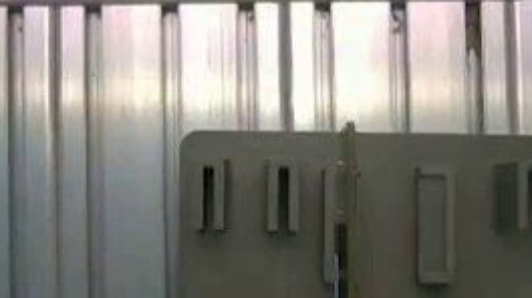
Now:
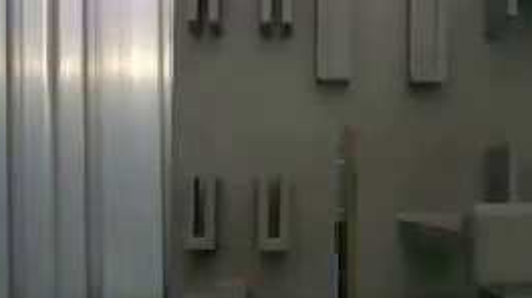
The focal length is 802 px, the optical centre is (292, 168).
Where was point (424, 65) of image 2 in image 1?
[432, 265]
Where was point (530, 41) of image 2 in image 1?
out of view
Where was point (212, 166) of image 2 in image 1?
out of view
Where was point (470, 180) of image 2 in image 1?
out of view
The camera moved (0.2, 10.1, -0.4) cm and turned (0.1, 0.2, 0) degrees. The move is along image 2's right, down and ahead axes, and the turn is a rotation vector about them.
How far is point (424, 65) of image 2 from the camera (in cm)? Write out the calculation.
Match in image 1: (432, 265)
Lens distortion: small
Without the rotation = (432, 265) rotated by (-0.1, -0.2, 0) degrees = (429, 266)
Disparity in y = 266 − 65 = 201 px
Pixels from centre = 266 − 168 = 98 px
Depth = (focal length × move down − pixels from centre × move ahead) ÷ disparity = (802 × 10.1 − 98 × (-0.4)) ÷ 201 = (8100.2 − (-39.2)) ÷ 201 = 8139.4 ÷ 201 = 40.5 cm
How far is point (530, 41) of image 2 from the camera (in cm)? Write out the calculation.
Match in image 1: out of view, so can't triangulate
Depth by eye ≈ 41.5 cm
